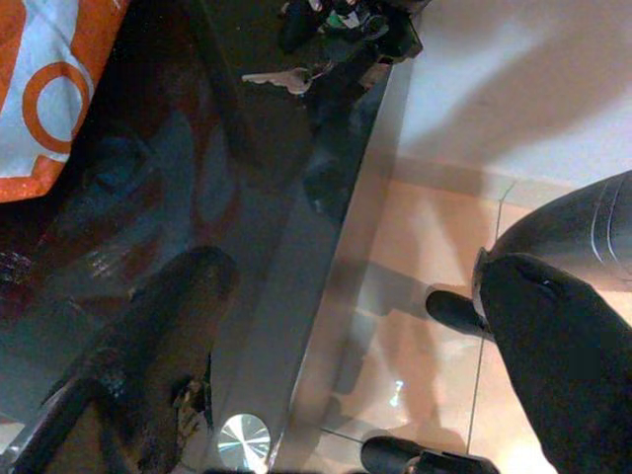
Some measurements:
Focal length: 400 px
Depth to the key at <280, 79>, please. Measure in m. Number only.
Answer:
0.306
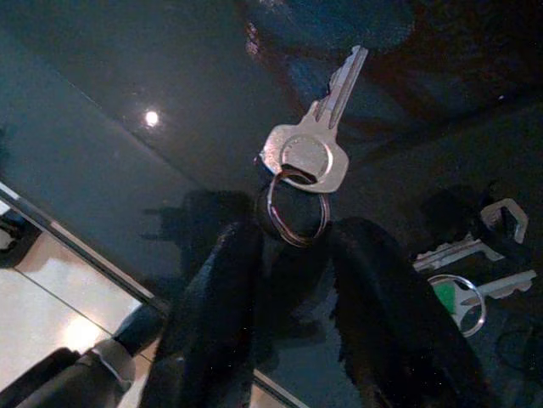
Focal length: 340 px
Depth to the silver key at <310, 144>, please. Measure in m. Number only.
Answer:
0.111
